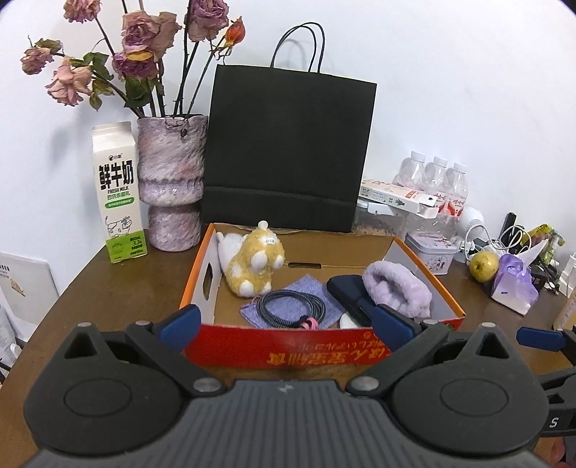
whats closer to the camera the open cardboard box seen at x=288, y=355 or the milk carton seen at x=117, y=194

Comparing how far the open cardboard box seen at x=288, y=355 and the milk carton seen at x=117, y=194 are from the camera, the nearer is the open cardboard box.

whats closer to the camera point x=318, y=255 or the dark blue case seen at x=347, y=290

Comparing how far point x=318, y=255 and the dark blue case seen at x=347, y=290 are from the camera, the nearer is the dark blue case seen at x=347, y=290.

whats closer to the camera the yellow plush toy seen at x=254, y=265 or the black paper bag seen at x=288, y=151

Comparing how far the yellow plush toy seen at x=254, y=265 and the black paper bag seen at x=288, y=151 are from the camera, the nearer is the yellow plush toy.

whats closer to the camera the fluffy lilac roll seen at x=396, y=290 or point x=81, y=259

Comparing how far the fluffy lilac roll seen at x=396, y=290 and point x=81, y=259 are from the camera, the nearer is the fluffy lilac roll seen at x=396, y=290.

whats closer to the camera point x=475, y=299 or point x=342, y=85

Comparing how far point x=475, y=299 and point x=342, y=85 are from the camera, the nearer is point x=342, y=85.

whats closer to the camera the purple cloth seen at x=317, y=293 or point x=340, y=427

Comparing how far the purple cloth seen at x=317, y=293 and point x=340, y=427 are from the camera, the nearer is point x=340, y=427.

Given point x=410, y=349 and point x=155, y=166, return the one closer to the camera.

Of point x=410, y=349 and point x=155, y=166, nearest the camera position is point x=410, y=349.

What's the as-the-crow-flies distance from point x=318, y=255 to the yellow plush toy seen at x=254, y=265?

Measured in 3D, the distance from point x=318, y=255 to the yellow plush toy seen at x=254, y=265 is 168 mm.

